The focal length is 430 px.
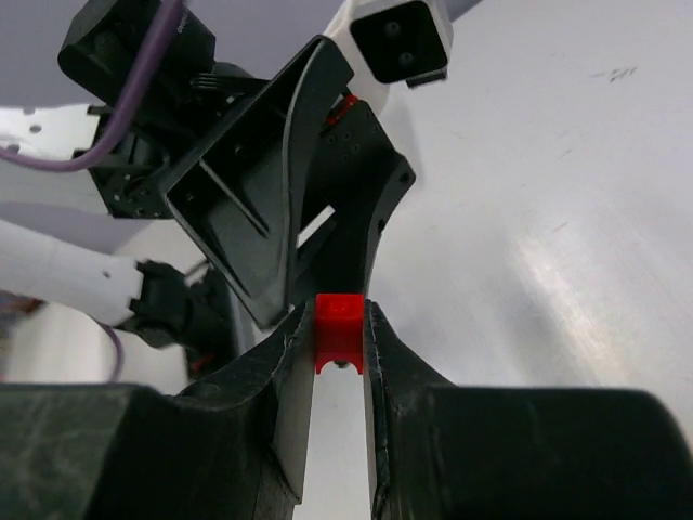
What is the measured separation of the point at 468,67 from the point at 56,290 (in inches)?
21.62

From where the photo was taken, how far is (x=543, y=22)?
1.733 ft

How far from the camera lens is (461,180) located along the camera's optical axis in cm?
49.4

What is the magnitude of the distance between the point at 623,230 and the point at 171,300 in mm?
478

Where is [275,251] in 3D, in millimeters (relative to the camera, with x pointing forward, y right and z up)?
(159, -30, 2)

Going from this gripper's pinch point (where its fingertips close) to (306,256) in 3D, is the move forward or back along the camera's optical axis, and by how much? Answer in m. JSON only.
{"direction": "forward", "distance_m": 0.079}

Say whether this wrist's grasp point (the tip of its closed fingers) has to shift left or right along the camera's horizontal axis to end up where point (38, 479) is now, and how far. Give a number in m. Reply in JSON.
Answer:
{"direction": "left", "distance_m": 0.017}

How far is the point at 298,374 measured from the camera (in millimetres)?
83

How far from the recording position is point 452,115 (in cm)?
54.2

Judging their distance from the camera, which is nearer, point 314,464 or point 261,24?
point 314,464

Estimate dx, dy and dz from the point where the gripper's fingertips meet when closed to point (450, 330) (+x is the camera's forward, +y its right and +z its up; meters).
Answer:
(0.278, 0.101, -0.055)

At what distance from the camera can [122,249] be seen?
2.669ft

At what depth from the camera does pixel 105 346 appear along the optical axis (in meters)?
0.73

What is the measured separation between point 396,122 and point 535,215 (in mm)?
246

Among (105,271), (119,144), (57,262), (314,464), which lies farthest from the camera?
(105,271)

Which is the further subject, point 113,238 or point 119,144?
point 113,238

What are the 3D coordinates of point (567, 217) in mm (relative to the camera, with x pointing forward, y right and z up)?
(413, 208, 40)

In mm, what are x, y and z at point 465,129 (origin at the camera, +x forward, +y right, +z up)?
(522, 135, 158)

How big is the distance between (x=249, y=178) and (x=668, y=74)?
0.46m

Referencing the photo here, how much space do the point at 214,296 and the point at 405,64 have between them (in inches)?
18.87

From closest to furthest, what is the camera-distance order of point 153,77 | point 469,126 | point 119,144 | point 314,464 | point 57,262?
point 314,464, point 153,77, point 119,144, point 57,262, point 469,126

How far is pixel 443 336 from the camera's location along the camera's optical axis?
429 mm

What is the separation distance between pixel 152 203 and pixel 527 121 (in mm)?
403

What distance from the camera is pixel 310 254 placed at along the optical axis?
0.23 meters

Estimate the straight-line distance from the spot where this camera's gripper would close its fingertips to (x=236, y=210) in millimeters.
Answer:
65

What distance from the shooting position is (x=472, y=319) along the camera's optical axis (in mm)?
421

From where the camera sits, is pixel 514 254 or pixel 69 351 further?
pixel 69 351
